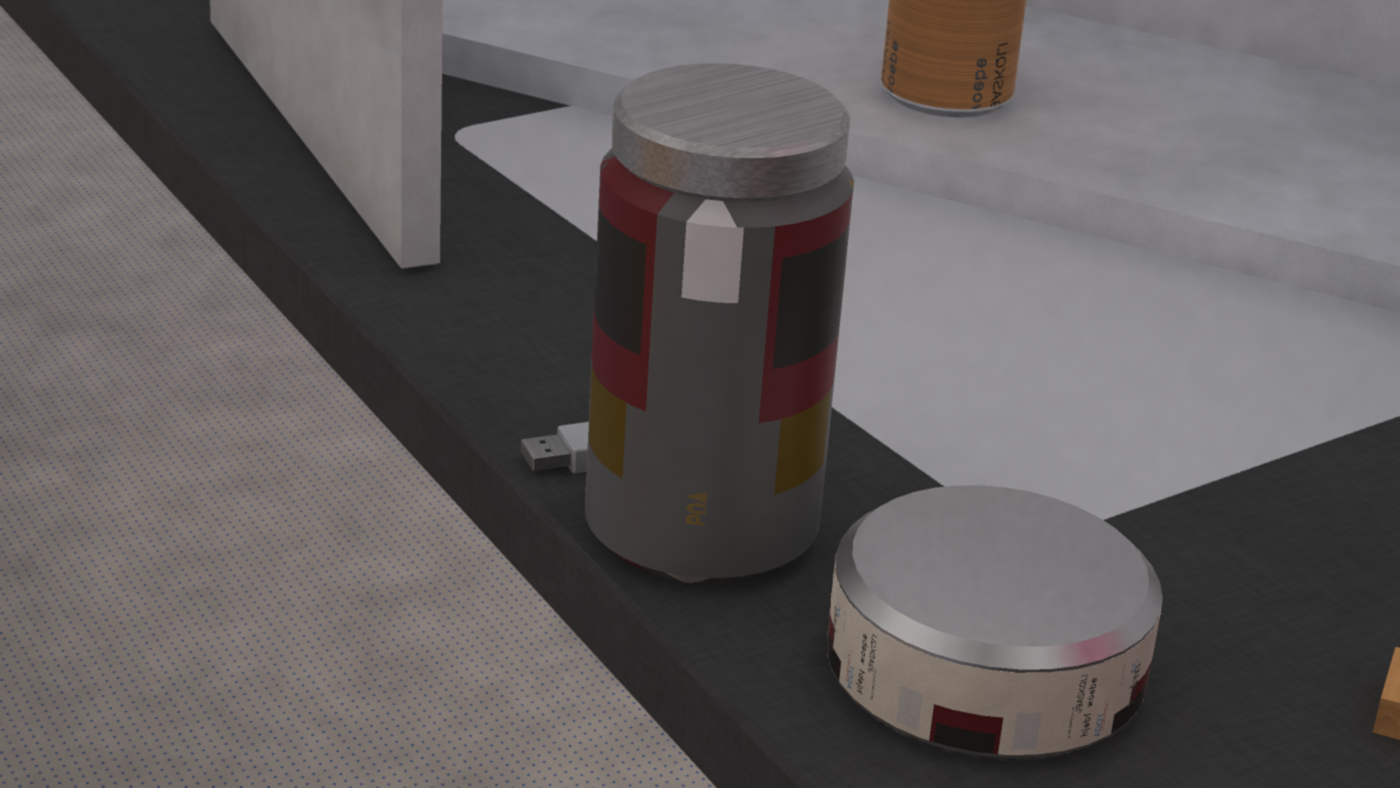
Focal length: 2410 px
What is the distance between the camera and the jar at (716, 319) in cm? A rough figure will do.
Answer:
63 cm
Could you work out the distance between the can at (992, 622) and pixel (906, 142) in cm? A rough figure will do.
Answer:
35 cm
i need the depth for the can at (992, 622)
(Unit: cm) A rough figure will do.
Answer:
60 cm
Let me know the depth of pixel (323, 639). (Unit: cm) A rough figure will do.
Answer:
180 cm
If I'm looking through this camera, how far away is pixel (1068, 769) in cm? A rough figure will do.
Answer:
61 cm
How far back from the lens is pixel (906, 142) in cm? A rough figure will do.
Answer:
92 cm
